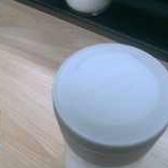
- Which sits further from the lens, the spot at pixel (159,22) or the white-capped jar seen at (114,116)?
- The spot at pixel (159,22)
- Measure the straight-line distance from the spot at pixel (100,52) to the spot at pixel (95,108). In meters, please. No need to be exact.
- 0.03 m
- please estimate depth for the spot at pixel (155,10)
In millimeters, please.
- 329 mm
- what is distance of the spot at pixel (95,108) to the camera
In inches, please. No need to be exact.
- 4 in
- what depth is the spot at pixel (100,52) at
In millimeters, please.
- 115 mm
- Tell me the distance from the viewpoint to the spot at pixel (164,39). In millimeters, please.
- 293 mm
